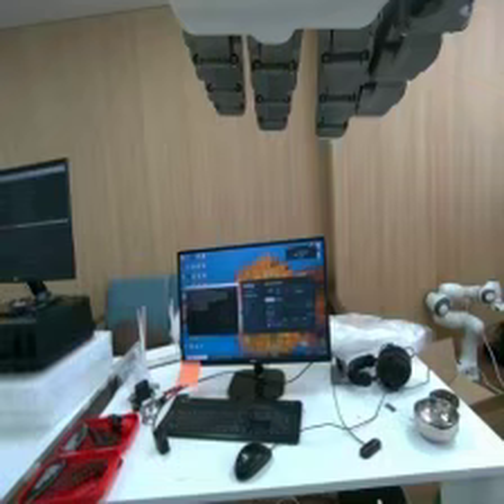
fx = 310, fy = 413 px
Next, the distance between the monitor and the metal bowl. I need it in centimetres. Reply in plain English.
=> ~60.3 cm
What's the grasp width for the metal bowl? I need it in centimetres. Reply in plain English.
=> Somewhere near 9.4 cm.
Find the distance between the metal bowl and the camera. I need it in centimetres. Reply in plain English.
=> Roughly 81.4 cm.
